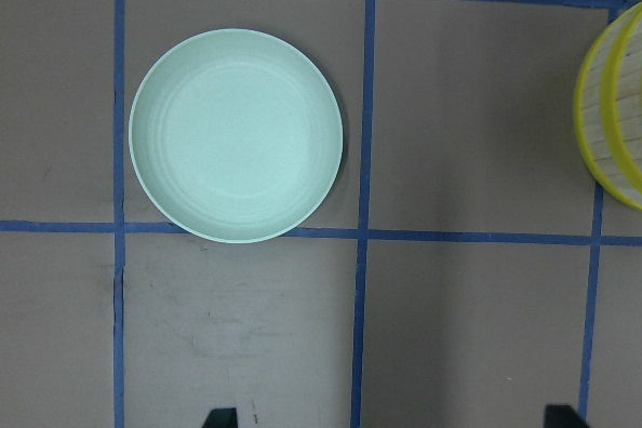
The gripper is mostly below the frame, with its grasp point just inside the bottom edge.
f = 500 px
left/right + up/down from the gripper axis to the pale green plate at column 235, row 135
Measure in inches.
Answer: 5.0 in left and 4.8 in up
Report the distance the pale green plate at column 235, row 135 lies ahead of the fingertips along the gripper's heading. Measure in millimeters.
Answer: Roughly 345 mm
